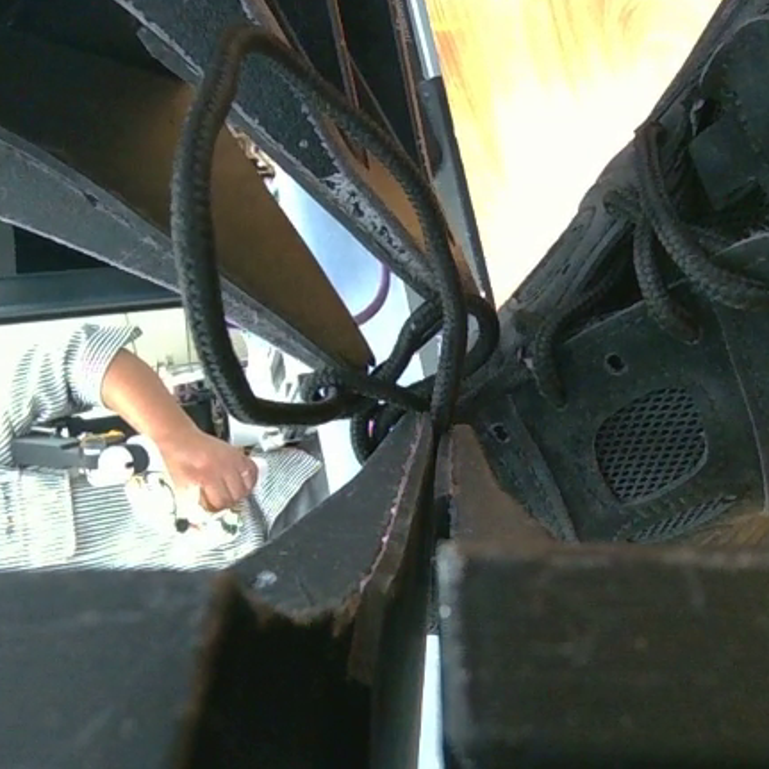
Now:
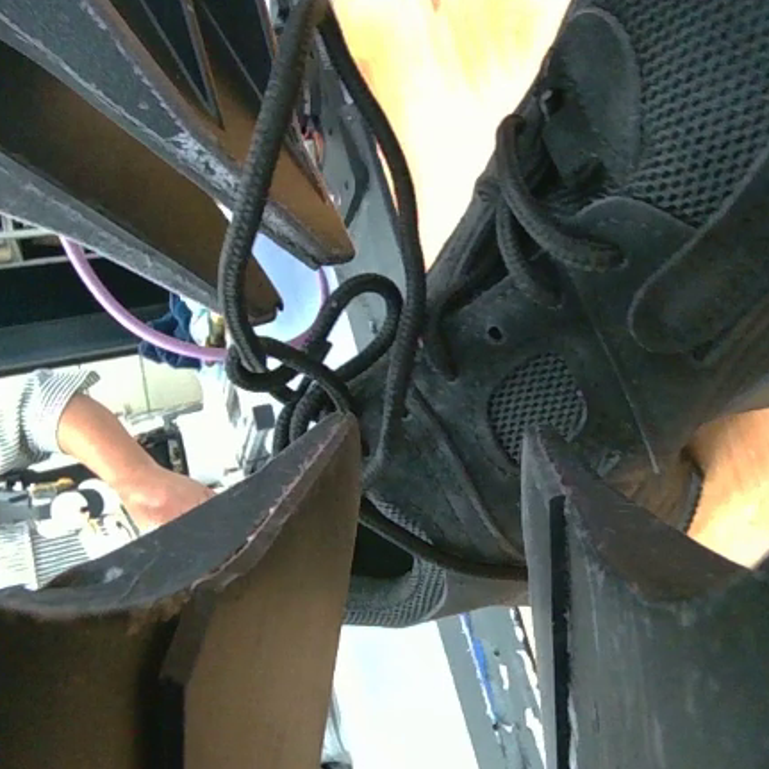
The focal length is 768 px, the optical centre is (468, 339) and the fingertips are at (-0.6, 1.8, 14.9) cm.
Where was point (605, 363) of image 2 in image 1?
[739, 405]
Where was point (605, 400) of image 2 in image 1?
[732, 444]
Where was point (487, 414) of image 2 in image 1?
[595, 446]
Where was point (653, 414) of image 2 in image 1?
out of view
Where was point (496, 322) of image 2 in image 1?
[619, 350]
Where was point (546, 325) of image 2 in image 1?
[677, 360]
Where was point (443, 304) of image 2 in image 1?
[557, 323]
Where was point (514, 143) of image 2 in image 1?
[657, 155]
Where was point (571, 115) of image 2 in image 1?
[728, 130]
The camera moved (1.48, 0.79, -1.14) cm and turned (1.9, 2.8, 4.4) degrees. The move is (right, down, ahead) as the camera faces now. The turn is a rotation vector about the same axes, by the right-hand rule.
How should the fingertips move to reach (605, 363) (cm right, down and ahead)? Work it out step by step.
Same point in image 1: (739, 405)
Lens distortion: small
Without the rotation = (739, 405) rotated by (-1.9, -2.8, -4.4) degrees = (703, 410)
Shift in x = 703 − 605 = 98 px
Pixels from centre = 703 − 468 = 235 px
Depth = (focal length × move right − pixels from centre × move ahead) ÷ shift = (768 × 1.48 − 235 × (-1.14)) ÷ 98 = (1136.64 − (-267.9)) ÷ 98 = 1404.54 ÷ 98 = 14.3 cm
Right of the camera = (x − centre x) × depth ÷ focal length = (605 − 468) × 14.3 ÷ 768 = 2.6 cm
Down from the camera = (y − centre y) × depth ÷ focal length = (363 − 339) × 14.3 ÷ 768 = 0.4 cm
Offset = (right, down, depth) − fingertips = (2.6, 0.4, 14.3) − (-0.6, 1.8, 14.9) = (3.2, -1.4, -0.6) cm
Between the fingers? maybe
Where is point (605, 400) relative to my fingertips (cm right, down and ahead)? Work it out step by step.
Same point in image 1: (732, 444)
Lens distortion: small
Without the rotation = (732, 444) rotated by (-1.9, -2.8, -4.4) degrees = (700, 449)
Shift in x = 700 − 605 = 95 px
Pixels from centre = 700 − 468 = 232 px
Depth = (focal length × move right − pixels from centre × move ahead) ÷ shift = (768 × 1.48 − 232 × (-1.14)) ÷ 95 = (1136.64 − (-264.48)) ÷ 95 = 1401.12 ÷ 95 = 14.7 cm
Right of the camera = (x − centre x) × depth ÷ focal length = (605 − 468) × 14.7 ÷ 768 = 2.6 cm
Down from the camera = (y − centre y) × depth ÷ focal length = (400 − 339) × 14.7 ÷ 768 = 1.2 cm
Offset = (right, down, depth) − fingertips = (2.6, 1.2, 14.7) − (-0.6, 1.8, 14.9) = (3.2, -0.6, -0.2) cm
Between the fingers? maybe
